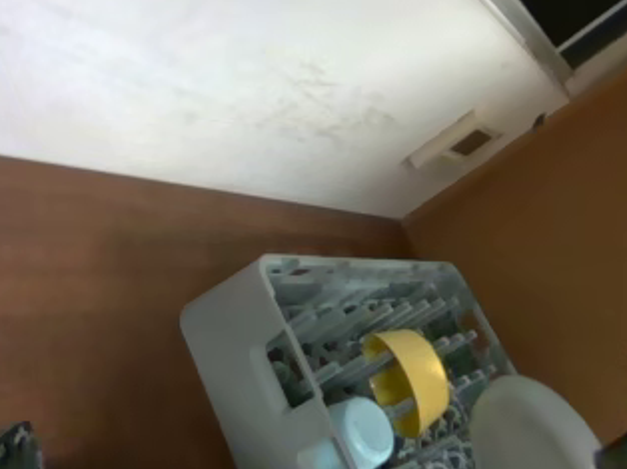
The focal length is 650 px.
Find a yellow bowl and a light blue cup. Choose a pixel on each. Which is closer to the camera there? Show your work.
Yellow bowl: pixel (412, 380), depth: about 65.1 cm
Light blue cup: pixel (364, 424), depth: about 54.5 cm
Compare the depths: 54.5 < 65.1
Closer: light blue cup
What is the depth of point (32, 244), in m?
0.52
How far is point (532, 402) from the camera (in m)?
0.60
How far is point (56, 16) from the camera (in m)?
0.45
